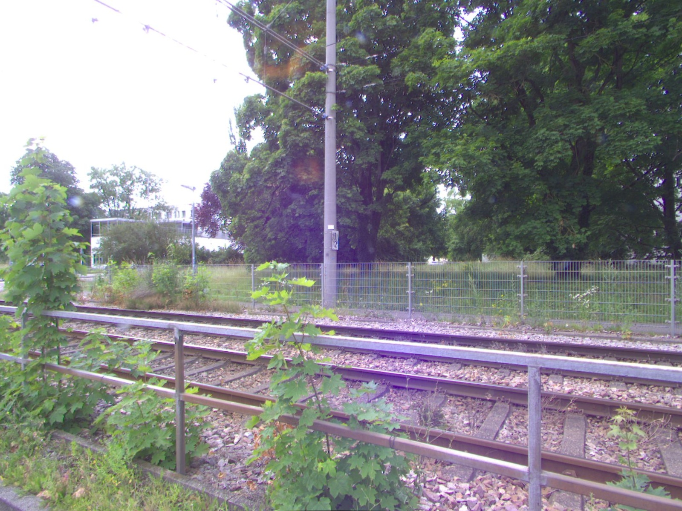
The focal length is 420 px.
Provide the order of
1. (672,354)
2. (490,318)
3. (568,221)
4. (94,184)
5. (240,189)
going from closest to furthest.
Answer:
(672,354) < (490,318) < (568,221) < (240,189) < (94,184)

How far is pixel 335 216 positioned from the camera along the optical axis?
14.0m

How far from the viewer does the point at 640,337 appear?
25.9 ft

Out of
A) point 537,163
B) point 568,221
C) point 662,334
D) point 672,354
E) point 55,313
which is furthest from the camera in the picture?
point 568,221

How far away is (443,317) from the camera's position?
33.7ft

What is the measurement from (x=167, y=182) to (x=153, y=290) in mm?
70974

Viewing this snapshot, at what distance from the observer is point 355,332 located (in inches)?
344

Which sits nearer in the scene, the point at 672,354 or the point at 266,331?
the point at 672,354

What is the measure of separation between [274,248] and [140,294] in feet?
22.1

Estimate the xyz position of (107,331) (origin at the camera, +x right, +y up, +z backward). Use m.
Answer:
(-5.31, -1.65, -9.41)

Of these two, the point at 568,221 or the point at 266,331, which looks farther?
the point at 568,221

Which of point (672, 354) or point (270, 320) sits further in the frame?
point (270, 320)

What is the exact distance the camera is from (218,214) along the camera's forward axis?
30.3m

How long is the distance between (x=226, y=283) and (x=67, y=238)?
15.3 metres

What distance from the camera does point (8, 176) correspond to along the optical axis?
6237cm

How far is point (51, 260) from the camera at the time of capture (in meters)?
3.56

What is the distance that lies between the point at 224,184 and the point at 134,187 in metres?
71.9

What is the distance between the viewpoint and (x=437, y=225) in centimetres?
4847

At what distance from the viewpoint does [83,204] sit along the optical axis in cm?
6356

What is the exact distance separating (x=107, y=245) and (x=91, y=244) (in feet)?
84.3

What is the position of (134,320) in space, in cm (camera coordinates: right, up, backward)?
(-565, -173, -1137)

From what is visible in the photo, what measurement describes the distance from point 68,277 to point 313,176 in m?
11.9

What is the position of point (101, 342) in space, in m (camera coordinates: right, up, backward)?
(-4.72, -1.65, -8.14)
